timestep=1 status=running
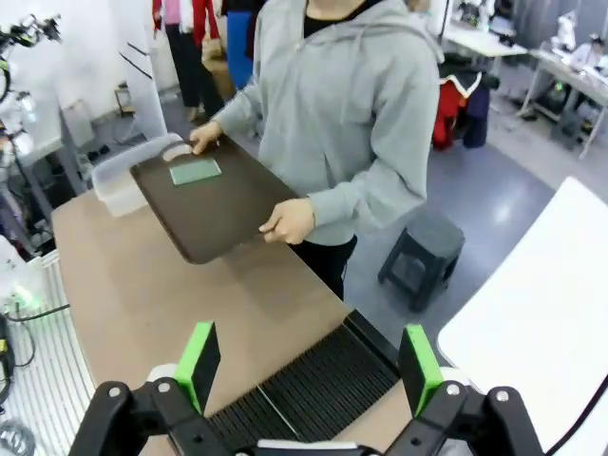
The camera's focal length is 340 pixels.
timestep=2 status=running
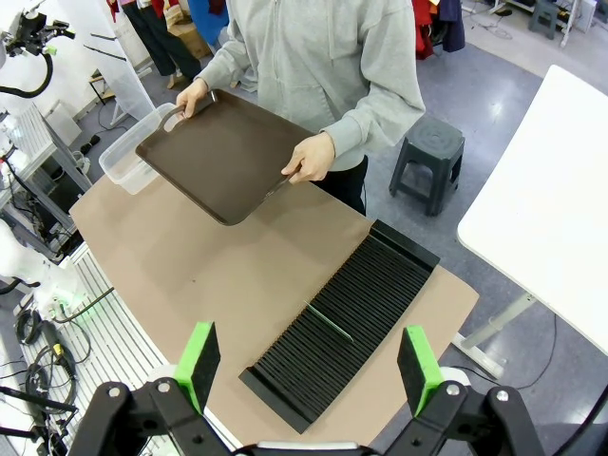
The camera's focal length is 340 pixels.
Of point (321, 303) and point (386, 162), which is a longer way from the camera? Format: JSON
{"answer": "point (386, 162)"}

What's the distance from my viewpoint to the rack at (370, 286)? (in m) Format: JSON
{"answer_m": 0.739}

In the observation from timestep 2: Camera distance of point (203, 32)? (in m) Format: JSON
{"answer_m": 2.087}

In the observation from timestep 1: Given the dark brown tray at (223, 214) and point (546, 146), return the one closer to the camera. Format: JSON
{"answer": "dark brown tray at (223, 214)"}

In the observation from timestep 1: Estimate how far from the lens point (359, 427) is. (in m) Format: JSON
{"answer_m": 0.582}

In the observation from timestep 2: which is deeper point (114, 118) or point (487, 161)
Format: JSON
{"answer": "point (114, 118)"}

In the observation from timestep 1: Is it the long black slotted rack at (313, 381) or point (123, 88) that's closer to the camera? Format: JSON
{"answer": "long black slotted rack at (313, 381)"}

